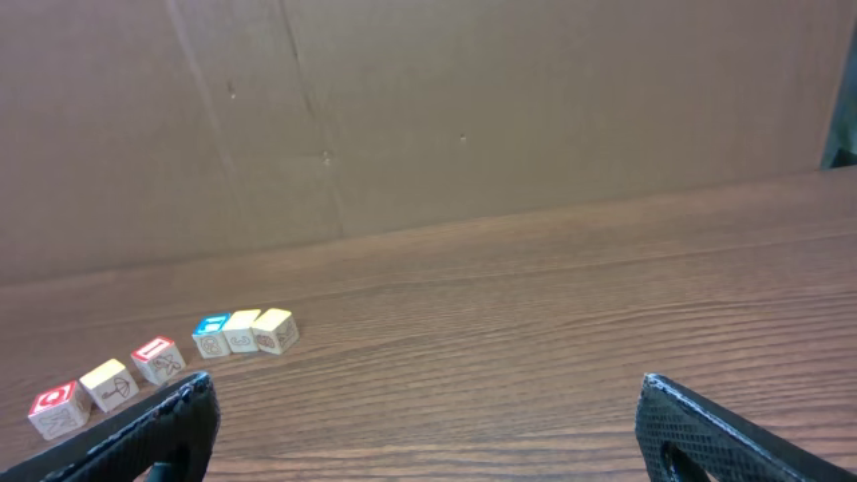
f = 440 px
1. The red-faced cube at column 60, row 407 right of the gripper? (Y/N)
N
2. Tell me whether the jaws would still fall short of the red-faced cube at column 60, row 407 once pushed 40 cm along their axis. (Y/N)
N
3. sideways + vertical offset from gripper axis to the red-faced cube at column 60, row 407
left 31.1 cm, down 21.1 cm
